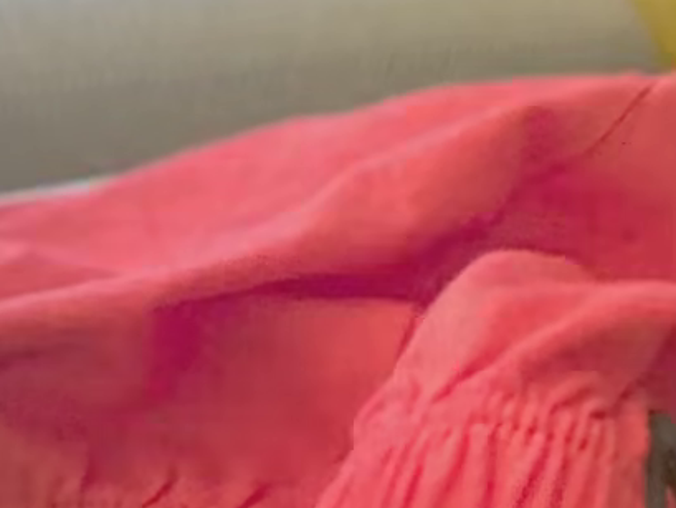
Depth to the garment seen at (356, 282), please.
14.7 cm.
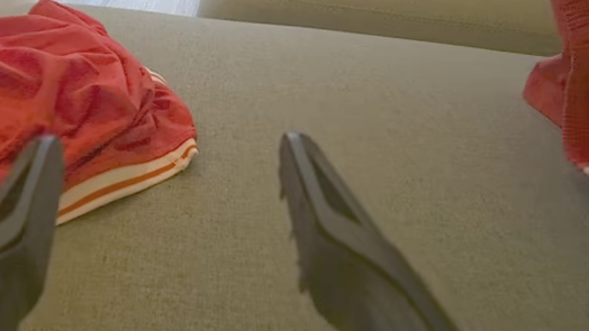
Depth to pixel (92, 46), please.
31.5 cm.
